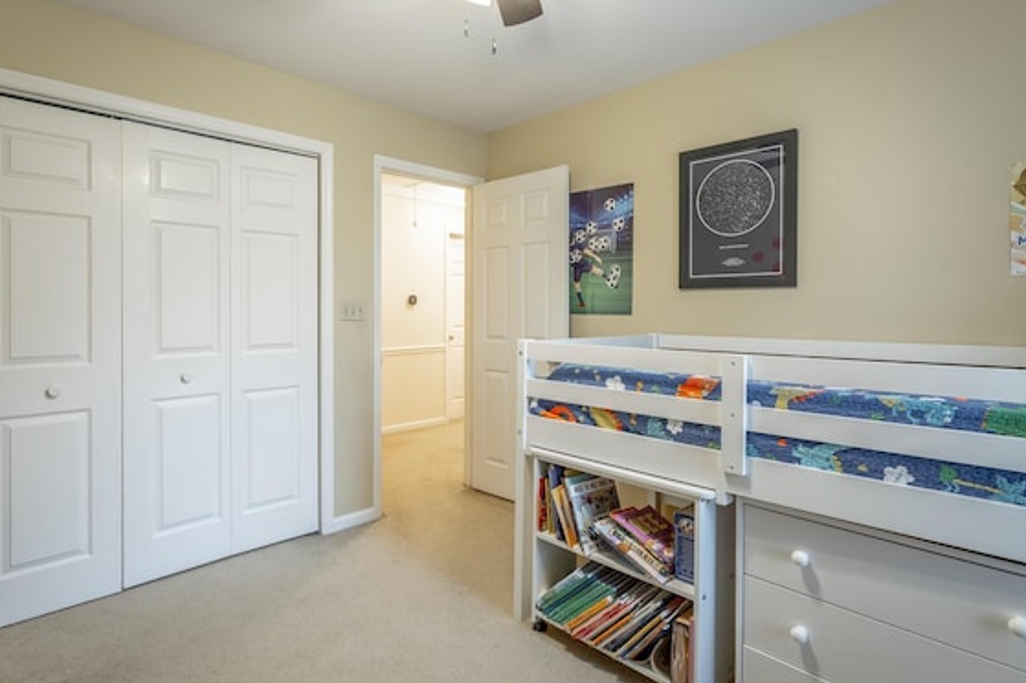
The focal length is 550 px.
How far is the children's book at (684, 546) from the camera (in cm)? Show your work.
Opposite edges: (683, 509), (683, 582)
Actual span ~ 22.2 cm
Span in pixels = 582 - 509 = 73 px
Depth = focal length * actual span / span in pixels = 550 * 22.2 / 73 = 167.3 cm
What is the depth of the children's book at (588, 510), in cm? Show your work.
Opposite edges: (574, 476), (591, 551)
Actual span ~ 28.1 cm
Span in pixels = sqrt((591 - 574)**2 + (551 - 476)**2) = 77 px
Depth = focal length * actual span / span in pixels = 550 * 28.1 / 77 = 200.7 cm
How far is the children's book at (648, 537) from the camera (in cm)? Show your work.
Opposite edges: (612, 510), (673, 562)
Actual span ~ 26.8 cm
Span in pixels = sqrt((673 - 612)**2 + (562 - 510)**2) = 80 px
Depth = focal length * actual span / span in pixels = 550 * 26.8 / 80 = 184.2 cm
